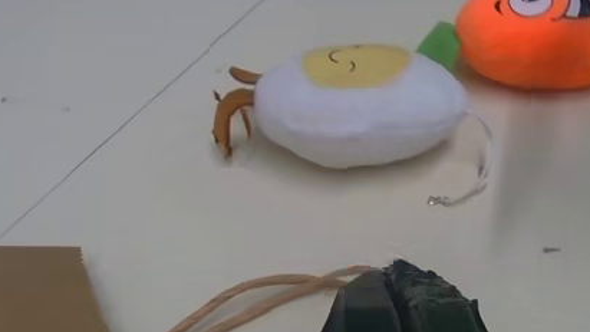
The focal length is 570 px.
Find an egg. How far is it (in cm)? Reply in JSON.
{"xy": [349, 105], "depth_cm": 22.5}
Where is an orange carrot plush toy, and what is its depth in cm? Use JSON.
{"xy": [559, 39], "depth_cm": 26.3}
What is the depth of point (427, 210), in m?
0.232
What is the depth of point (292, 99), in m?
0.230
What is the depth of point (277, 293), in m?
0.201
